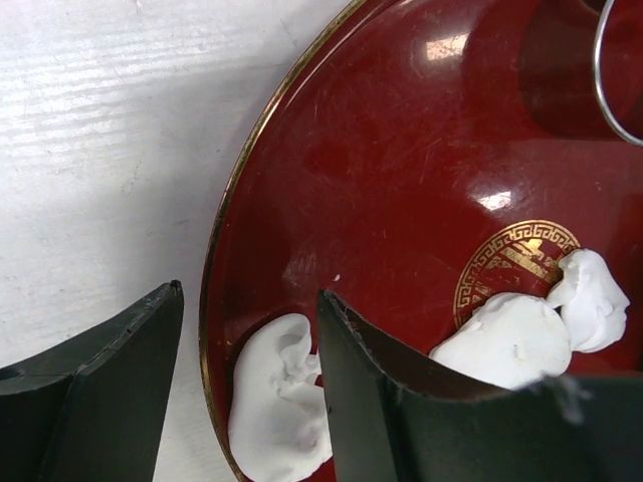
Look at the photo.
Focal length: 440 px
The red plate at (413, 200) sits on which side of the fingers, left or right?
Right.
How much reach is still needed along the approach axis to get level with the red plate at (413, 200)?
0.048 metres.
